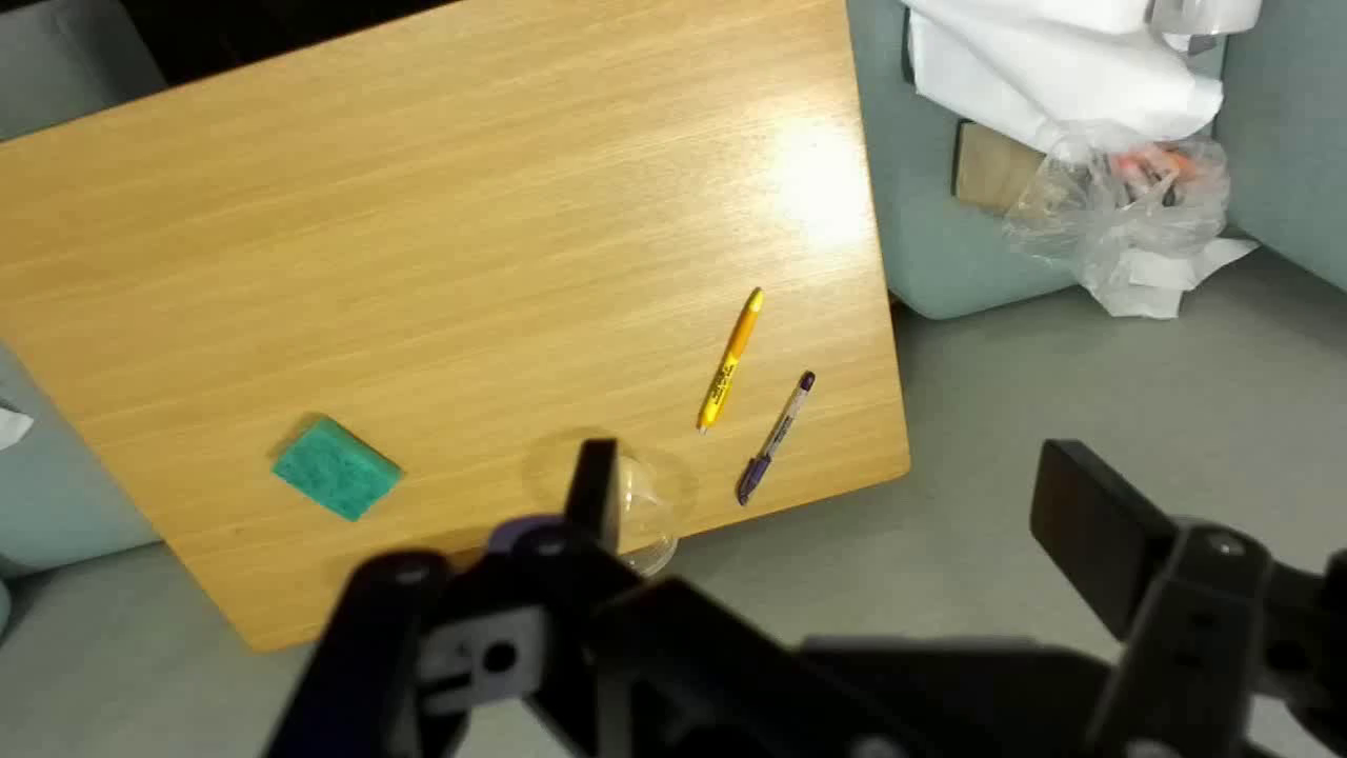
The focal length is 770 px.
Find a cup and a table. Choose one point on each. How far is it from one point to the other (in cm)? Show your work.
Cup: at (646, 519), depth ~ 71.6 cm
Table: at (475, 210), depth ~ 55.0 cm
Offset across the image ~ 27.5 cm
Depth offset = 71.6 - 55.0 = 16.6 cm
Straight-line distance = sqrt(offset across the image**2 + depth offset**2) = sqrt(27.5**2 + 16.6**2) = 32.1 cm
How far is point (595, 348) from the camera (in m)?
0.620
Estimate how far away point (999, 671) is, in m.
0.091
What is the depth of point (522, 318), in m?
0.598
